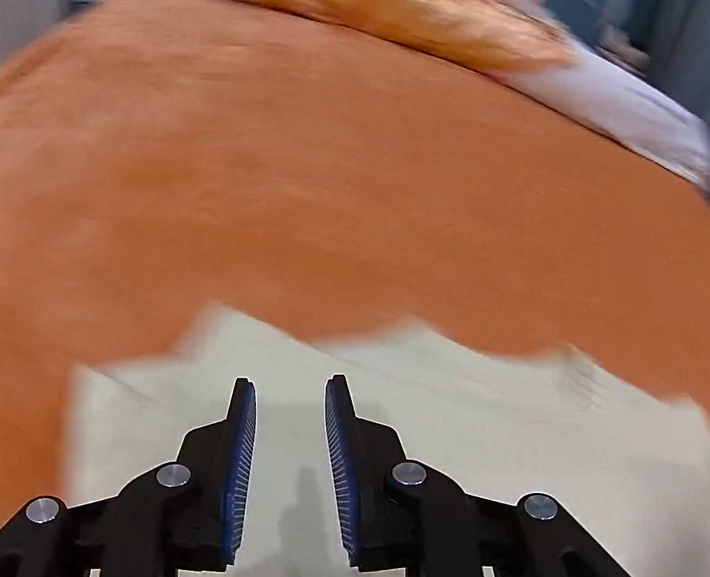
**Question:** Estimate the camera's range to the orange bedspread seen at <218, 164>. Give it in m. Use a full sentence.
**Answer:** The distance between the lens and the orange bedspread seen at <218, 164> is 0.348 m.

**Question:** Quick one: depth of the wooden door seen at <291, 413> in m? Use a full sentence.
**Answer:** I'd need a view that shows the wooden door, and this one doesn't.

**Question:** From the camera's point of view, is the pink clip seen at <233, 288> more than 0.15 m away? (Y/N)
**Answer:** I don't see the pink clip anywhere in the frame.

